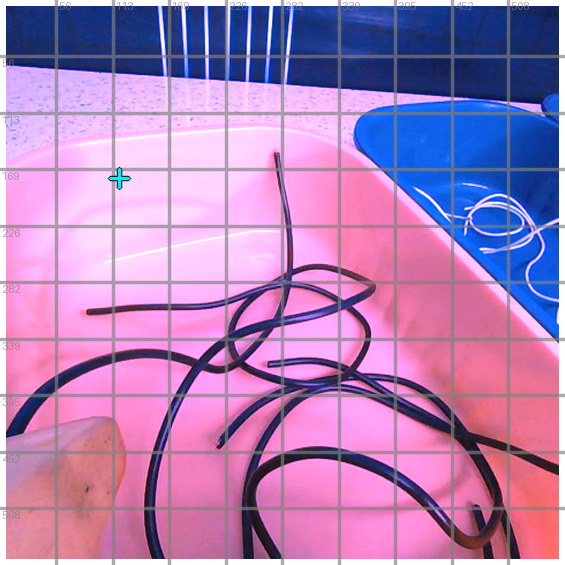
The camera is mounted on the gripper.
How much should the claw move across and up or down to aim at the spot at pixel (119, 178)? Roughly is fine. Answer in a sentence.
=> For the TCP to aim directly at the spot at pixel (119, 178), the required in-plane correction is 101mm to the left and 24mm up.
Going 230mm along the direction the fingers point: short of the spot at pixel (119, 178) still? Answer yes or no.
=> No
